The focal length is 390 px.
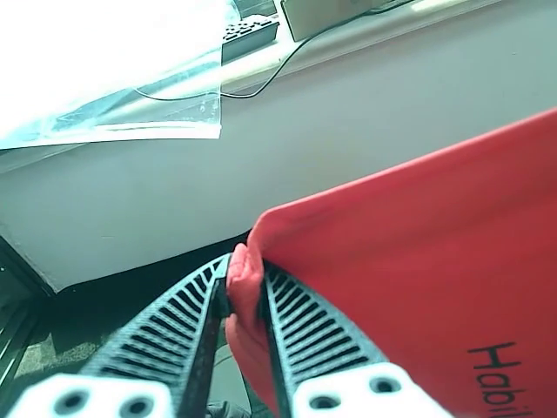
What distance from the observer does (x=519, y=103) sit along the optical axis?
0.542 meters

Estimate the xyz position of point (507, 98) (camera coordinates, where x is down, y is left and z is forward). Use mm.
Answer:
(-142, -324, 539)

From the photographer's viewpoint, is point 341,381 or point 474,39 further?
point 474,39

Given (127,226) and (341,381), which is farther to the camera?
(127,226)

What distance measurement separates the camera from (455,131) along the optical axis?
57.1 cm

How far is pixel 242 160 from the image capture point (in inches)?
24.33

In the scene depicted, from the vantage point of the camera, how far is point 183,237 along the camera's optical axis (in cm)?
71.9

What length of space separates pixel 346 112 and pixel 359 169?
0.098 meters

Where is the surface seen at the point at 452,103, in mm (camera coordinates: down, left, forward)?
(-138, -252, 545)

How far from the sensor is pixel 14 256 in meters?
0.752

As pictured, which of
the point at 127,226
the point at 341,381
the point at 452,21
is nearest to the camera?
the point at 341,381

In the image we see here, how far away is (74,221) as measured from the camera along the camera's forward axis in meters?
0.704

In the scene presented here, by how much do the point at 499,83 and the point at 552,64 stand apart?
64 millimetres

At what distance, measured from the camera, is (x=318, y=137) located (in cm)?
58.7

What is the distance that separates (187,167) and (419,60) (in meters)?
0.366

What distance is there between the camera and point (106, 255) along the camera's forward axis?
0.751 meters

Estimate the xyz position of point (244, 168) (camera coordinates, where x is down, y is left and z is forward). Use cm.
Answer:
(-5.6, 3.8, 62.6)

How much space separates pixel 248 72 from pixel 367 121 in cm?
18.2

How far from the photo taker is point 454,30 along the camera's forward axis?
0.489 metres

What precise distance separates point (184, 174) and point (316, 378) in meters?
0.582

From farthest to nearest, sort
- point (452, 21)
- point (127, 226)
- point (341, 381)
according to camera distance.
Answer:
point (127, 226), point (452, 21), point (341, 381)

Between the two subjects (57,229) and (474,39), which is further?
(57,229)

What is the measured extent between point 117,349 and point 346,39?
49.5cm
